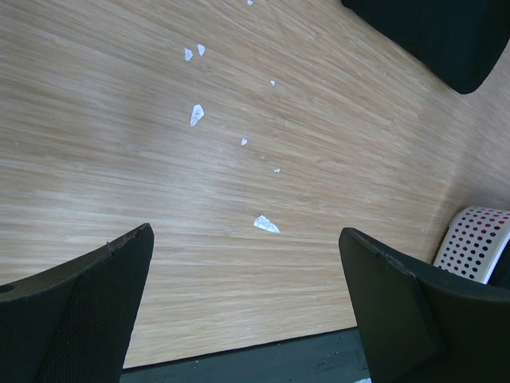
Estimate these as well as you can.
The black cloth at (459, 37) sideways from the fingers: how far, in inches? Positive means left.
-9.5
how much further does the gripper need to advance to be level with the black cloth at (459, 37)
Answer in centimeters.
28.5
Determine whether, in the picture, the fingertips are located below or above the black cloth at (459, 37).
below
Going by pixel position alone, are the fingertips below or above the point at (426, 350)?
above
